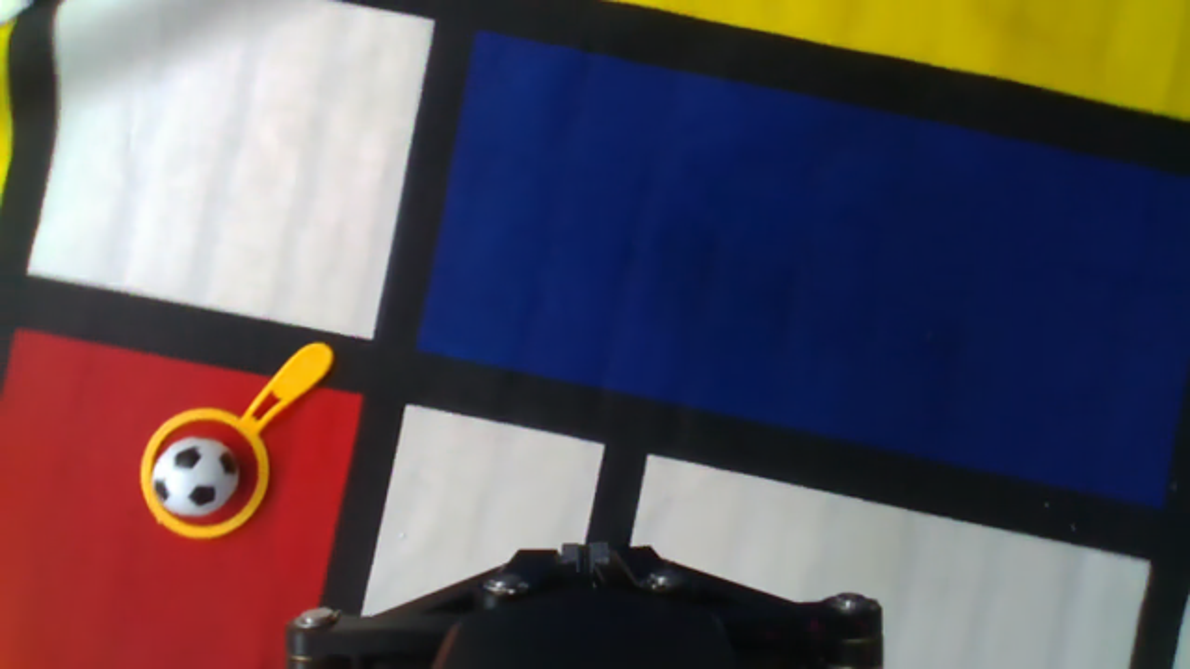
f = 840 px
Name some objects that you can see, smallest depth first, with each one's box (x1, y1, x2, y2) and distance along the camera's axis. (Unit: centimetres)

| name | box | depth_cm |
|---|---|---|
| small soccer ball | [152, 437, 240, 517] | 37.1 |
| yellow plastic ring paddle | [139, 344, 333, 539] | 40.0 |

